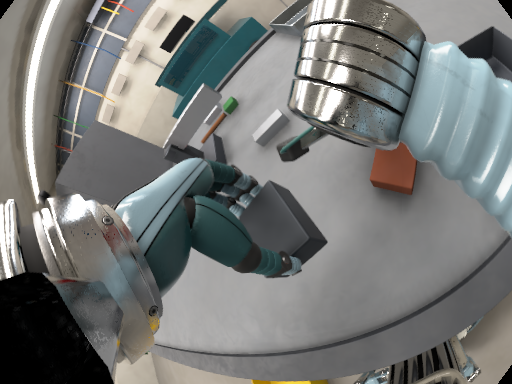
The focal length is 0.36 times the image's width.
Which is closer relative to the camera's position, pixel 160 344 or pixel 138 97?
pixel 160 344

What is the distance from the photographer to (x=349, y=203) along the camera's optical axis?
25.0 centimetres

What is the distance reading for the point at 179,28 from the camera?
1.722m

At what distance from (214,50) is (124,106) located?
2.370 m

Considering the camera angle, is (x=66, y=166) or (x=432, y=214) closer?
(x=432, y=214)

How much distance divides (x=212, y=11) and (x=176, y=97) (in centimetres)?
198.2

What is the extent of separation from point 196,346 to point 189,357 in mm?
49

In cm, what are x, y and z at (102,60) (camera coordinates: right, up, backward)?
(-284.5, 243.8, -197.0)

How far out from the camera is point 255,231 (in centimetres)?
15.7

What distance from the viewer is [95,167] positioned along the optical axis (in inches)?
23.55

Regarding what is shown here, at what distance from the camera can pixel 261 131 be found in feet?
1.331

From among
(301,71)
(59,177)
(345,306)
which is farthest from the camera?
(59,177)

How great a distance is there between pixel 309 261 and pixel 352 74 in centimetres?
26.8

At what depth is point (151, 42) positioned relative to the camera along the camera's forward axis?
2184 millimetres

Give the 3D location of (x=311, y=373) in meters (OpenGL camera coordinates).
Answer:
(0.081, -0.266, -0.171)

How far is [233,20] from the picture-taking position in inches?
89.82

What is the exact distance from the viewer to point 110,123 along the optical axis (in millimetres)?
3052

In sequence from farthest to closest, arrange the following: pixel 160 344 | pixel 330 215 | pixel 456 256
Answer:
1. pixel 160 344
2. pixel 330 215
3. pixel 456 256

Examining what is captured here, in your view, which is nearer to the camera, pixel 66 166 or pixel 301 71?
pixel 301 71

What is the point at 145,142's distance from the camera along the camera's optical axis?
921mm

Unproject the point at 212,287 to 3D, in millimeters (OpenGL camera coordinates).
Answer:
(-110, -241, -419)

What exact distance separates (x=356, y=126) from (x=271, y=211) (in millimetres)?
101

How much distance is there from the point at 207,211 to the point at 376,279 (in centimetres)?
23.3
